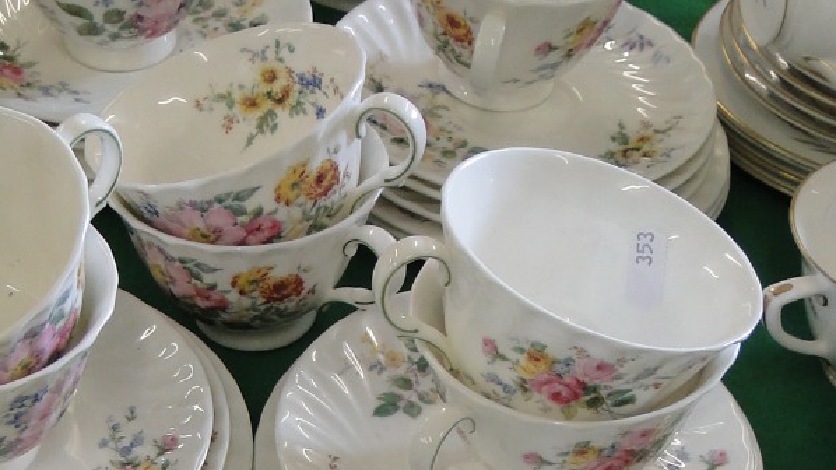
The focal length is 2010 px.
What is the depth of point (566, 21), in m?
0.752
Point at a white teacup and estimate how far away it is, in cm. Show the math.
Location: (573, 284)
Opposite edges: (390, 251), (757, 322)
Apparent span = √((757 - 390)² + (322 - 251)²) = 374 px
Real span ≈ 12.3 cm
Depth = focal length · real span / apparent span = 2010 · 12.3 / 374 = 66.1 cm
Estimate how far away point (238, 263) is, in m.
0.676
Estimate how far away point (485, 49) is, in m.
0.756
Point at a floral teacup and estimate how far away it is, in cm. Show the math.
Location: (256, 136)
Opposite edges: (126, 161), (413, 105)
Apparent span = √((413 - 126)² + (161 - 105)²) = 292 px
Real span ≈ 10.7 cm
Depth = focal length · real span / apparent span = 2010 · 10.7 / 292 = 73.7 cm
